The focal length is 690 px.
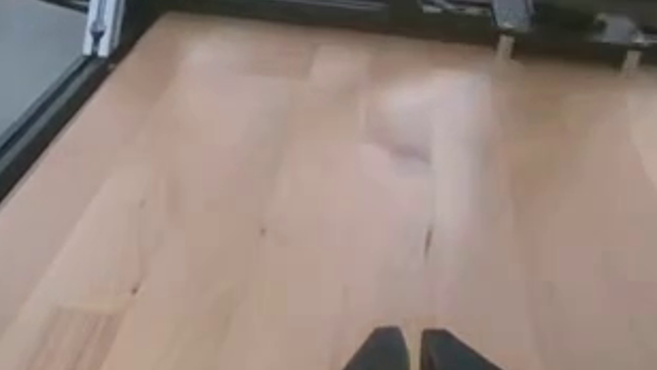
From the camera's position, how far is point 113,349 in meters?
0.30

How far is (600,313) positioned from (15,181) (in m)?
0.33

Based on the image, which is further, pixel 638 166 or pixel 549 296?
pixel 638 166

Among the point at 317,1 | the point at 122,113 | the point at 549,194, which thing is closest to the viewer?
the point at 549,194

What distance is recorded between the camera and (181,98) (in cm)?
50.2

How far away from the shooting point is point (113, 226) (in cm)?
37.0

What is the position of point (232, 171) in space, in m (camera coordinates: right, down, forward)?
(-0.057, -0.008, 0.424)

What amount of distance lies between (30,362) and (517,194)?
28.3 cm

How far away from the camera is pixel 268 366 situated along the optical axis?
292 millimetres

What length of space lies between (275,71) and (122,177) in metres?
0.18

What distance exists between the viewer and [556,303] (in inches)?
13.28

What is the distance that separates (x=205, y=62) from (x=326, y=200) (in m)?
0.20

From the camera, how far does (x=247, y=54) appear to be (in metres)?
0.57

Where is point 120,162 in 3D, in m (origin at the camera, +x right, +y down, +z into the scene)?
(-0.125, -0.013, 0.423)

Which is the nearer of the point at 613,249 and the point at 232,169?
the point at 613,249

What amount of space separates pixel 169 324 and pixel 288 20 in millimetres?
386

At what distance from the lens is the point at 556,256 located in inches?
14.55

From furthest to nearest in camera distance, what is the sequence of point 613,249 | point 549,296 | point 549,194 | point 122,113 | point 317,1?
point 317,1
point 122,113
point 549,194
point 613,249
point 549,296

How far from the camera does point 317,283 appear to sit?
0.34 m

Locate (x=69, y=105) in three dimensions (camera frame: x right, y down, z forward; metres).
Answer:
(-0.174, -0.053, 0.477)

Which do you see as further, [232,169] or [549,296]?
[232,169]

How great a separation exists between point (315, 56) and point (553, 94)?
0.19 metres

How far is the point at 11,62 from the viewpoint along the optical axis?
95.85 inches
